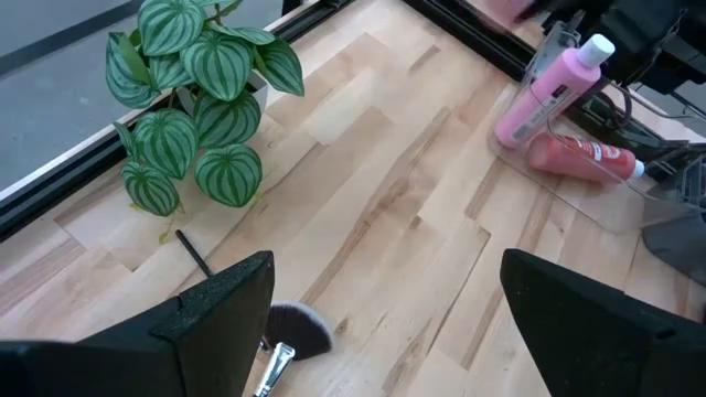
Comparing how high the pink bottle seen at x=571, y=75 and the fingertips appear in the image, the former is higher.
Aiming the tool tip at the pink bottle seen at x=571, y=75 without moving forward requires 221 millimetres right and 53 millimetres up.
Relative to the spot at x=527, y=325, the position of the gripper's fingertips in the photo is higher.
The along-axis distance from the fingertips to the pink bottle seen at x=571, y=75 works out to 309 millimetres.
